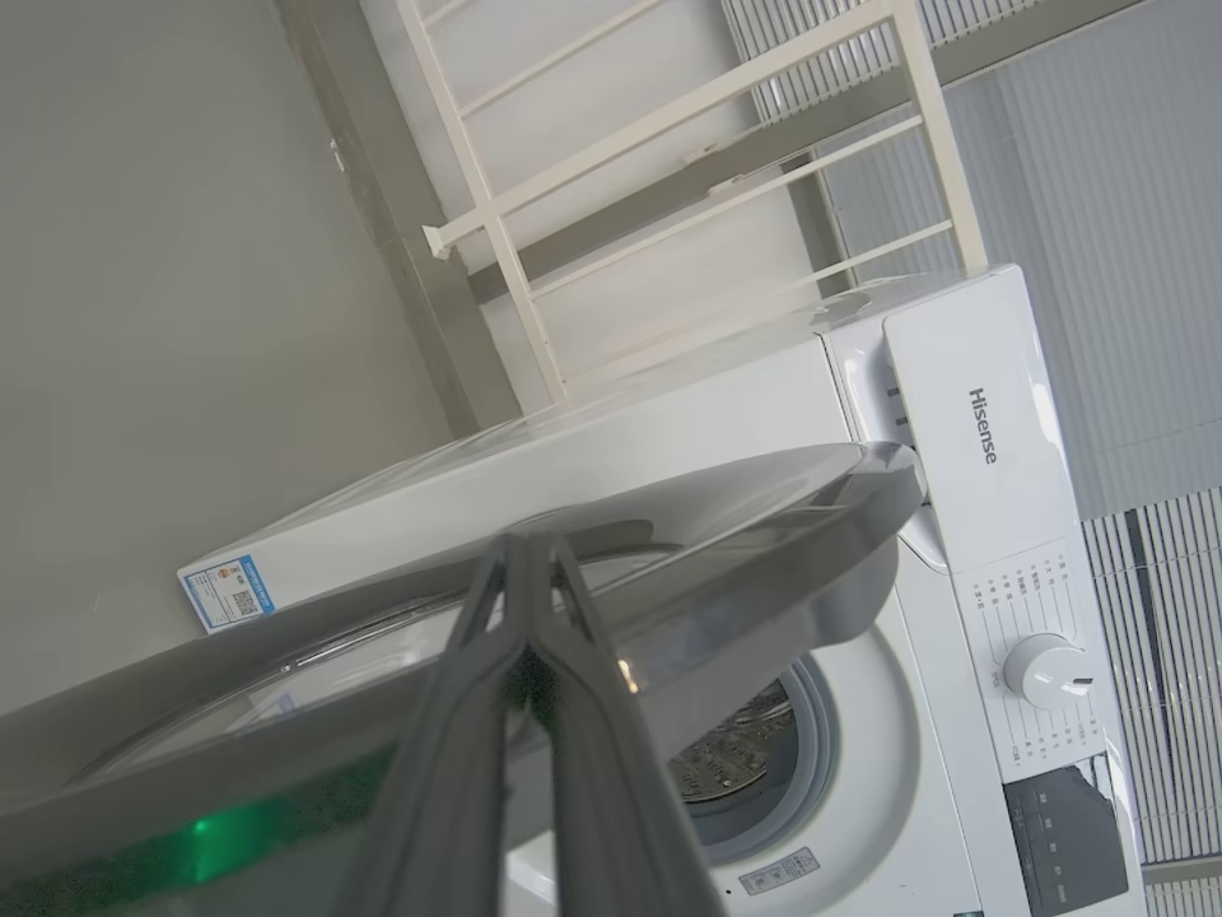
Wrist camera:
<question>Is the control dial's width under 0.04 m? Write 1 for yes and 0 for no.</question>
<answer>0</answer>
<question>For the white rack and the control dial, whose distance to the camera is larger? Reply in plain English.</question>
<answer>Farther: the white rack</answer>
